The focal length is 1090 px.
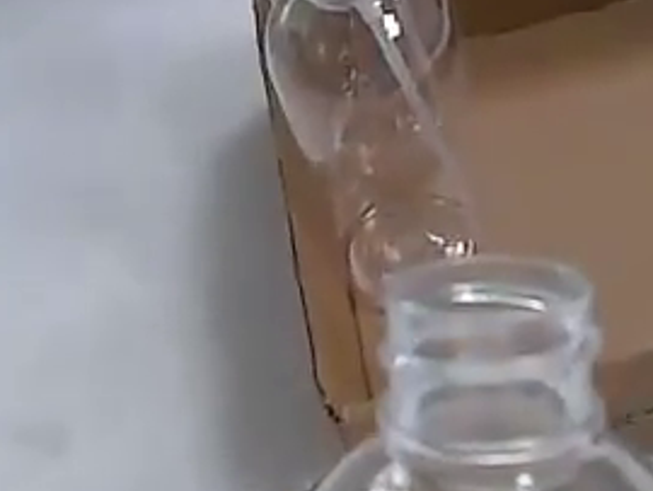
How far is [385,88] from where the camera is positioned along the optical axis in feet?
0.767

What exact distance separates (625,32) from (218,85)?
12.6 centimetres

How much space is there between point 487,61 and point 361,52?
0.113 m

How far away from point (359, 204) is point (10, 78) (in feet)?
0.513

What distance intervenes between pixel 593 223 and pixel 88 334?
0.463ft

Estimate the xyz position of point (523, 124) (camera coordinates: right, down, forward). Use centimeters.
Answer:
(5.7, -3.5, 31.5)

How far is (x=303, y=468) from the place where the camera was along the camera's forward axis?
0.270m

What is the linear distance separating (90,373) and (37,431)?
2.0cm

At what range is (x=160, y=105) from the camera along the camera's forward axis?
13.79 inches

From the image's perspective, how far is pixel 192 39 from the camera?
1.197 feet

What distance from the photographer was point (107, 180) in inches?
13.26

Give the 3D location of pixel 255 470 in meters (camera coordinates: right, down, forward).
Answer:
(-0.018, 0.056, 0.272)

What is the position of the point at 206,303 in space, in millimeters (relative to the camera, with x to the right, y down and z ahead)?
(-33, 16, 304)

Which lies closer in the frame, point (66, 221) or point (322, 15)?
point (322, 15)

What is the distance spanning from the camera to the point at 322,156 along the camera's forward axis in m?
0.254

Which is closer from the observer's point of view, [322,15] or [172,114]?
[322,15]

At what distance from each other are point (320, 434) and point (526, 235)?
3.04 inches

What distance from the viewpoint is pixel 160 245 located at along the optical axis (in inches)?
12.55

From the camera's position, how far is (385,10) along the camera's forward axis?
0.220 meters

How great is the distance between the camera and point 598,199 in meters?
0.294
